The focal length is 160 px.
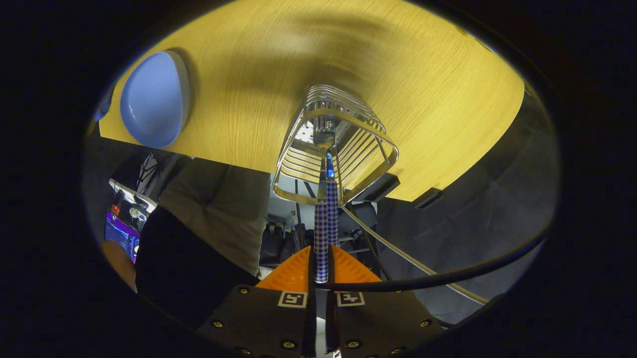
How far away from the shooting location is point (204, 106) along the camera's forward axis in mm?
151

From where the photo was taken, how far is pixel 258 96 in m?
0.155

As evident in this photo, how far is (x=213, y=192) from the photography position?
1.220ft

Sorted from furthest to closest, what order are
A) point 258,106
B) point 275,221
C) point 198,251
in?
point 275,221 → point 198,251 → point 258,106

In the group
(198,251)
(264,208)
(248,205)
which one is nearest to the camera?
(198,251)

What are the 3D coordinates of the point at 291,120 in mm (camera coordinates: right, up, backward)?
(-39, 95, -189)

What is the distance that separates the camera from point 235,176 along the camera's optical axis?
1.416 ft

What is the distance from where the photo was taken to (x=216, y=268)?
8.91 inches

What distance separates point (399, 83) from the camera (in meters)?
0.138

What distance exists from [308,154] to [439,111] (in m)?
0.206

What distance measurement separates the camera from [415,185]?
0.320m

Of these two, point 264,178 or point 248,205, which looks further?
point 264,178

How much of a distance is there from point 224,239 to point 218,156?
0.702ft

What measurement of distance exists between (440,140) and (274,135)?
260mm

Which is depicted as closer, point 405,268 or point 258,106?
point 258,106

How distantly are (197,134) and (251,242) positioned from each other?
311 millimetres

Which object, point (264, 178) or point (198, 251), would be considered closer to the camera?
point (198, 251)

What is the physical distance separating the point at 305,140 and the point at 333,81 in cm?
9.5

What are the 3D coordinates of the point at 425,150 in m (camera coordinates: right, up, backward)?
(0.173, 0.067, -0.230)

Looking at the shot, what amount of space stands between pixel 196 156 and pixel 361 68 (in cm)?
30.2

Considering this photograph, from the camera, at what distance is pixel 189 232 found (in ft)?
0.808

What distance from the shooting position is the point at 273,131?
0.202 m

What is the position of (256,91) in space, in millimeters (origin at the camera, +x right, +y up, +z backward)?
(-76, 125, -148)
